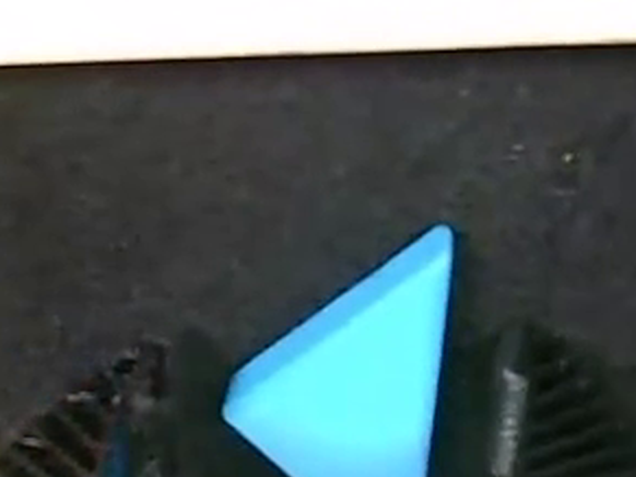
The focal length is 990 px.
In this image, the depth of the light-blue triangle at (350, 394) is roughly eleven centimetres.
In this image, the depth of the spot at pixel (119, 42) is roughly nine centimetres.
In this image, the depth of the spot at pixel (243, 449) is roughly thirteen centimetres.
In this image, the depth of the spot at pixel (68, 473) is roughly ten centimetres.
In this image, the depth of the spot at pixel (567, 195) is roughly eleven centimetres.
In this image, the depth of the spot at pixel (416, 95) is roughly ten centimetres.
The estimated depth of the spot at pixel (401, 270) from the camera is eleven centimetres.
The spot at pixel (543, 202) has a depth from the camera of eleven centimetres.
